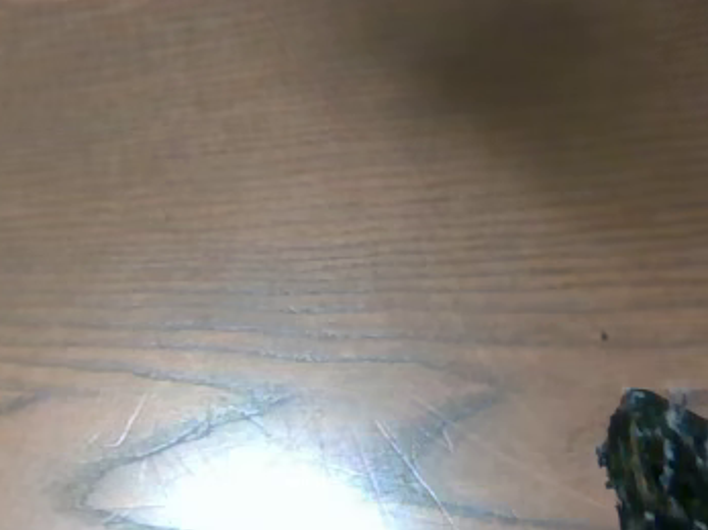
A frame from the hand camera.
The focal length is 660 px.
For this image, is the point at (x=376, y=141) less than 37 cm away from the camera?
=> yes
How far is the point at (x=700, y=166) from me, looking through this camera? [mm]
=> 266 mm
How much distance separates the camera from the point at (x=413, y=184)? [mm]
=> 273 mm
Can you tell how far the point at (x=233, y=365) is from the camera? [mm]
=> 276 mm
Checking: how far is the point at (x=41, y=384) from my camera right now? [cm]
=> 28.2 cm
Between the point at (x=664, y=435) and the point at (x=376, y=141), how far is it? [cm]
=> 20.0 cm
